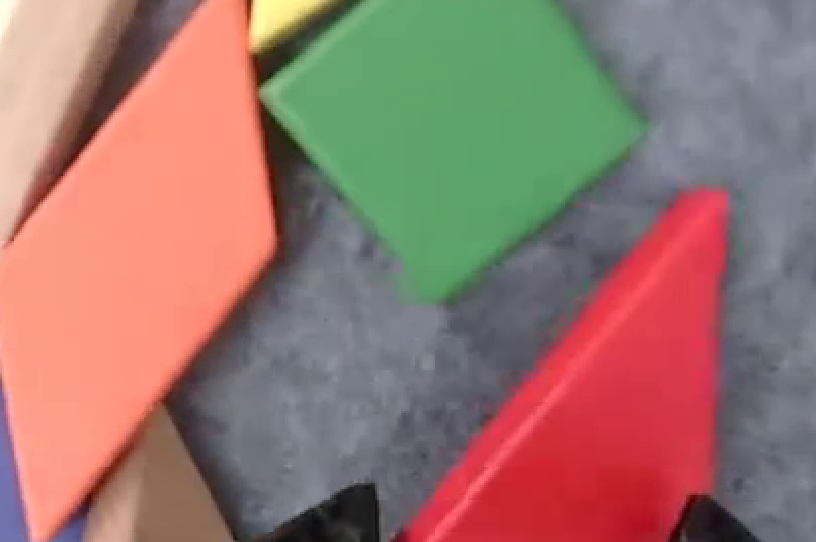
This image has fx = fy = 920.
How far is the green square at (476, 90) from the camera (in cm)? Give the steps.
Physical span ≈ 3.5 cm
Opposite edges: (344, 193), (567, 21)
Apparent span = √((567 - 344)² + (193 - 21)²) = 282 px
Distance from the camera = focal length · physical span / apparent span = 920 · 3.5 / 282 = 11.4 cm
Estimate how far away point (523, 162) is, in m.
0.118
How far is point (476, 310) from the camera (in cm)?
13.1
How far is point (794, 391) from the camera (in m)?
0.135
